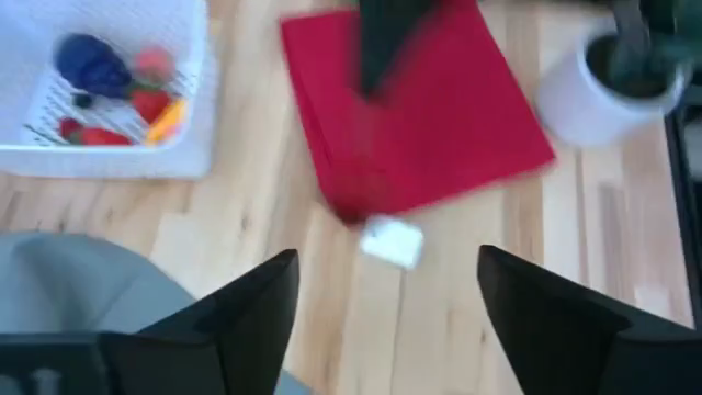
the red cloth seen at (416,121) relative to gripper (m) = right: 0.050, then up: 0.009, then forward: 0.262
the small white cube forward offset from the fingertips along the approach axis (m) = 0.193
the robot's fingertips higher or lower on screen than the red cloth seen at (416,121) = lower
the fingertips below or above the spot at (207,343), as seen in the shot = above
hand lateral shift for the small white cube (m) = right: 0.023
